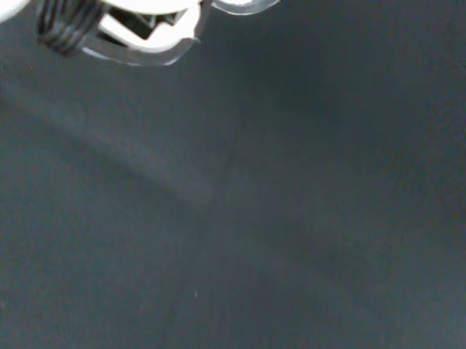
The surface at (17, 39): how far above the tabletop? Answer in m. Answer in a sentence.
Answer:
Relative to the tabletop, the height of the surface at (17, 39) is 0.000 m.
